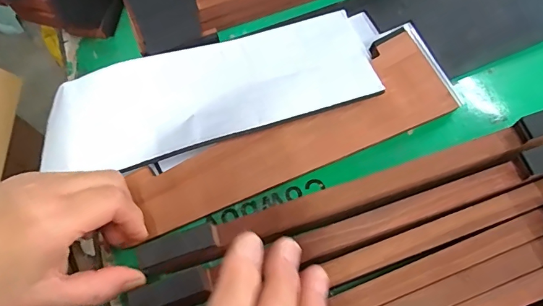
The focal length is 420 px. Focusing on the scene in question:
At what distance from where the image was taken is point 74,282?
247 mm

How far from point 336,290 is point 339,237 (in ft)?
0.108

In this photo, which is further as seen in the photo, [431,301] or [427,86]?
[427,86]

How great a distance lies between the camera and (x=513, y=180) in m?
0.271

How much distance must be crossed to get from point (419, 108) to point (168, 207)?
21.6cm

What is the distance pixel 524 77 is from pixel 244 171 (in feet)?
0.866

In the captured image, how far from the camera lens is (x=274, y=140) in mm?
335

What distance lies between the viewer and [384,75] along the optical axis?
35.3 centimetres

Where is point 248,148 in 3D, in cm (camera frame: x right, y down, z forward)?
(-1.8, -0.3, 33.2)

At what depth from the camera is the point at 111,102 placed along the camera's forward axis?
1.158ft

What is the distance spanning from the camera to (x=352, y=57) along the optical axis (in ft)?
1.173

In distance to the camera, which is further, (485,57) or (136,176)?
(485,57)

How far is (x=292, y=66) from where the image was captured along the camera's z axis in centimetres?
36.1

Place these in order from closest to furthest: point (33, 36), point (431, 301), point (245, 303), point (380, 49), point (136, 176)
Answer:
point (245, 303)
point (431, 301)
point (136, 176)
point (380, 49)
point (33, 36)

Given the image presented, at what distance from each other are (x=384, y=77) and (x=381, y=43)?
0.103 feet

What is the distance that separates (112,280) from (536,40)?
0.405 meters

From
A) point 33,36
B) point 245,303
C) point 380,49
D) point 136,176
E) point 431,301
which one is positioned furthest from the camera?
point 33,36

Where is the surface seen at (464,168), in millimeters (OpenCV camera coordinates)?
(127, 10, 278)

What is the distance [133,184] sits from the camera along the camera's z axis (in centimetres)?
32.3

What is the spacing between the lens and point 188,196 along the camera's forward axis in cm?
32.4

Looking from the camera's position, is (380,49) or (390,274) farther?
(380,49)

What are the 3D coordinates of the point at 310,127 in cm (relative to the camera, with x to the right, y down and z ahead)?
(3.1, -2.0, 33.9)

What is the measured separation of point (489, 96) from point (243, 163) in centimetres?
22.6
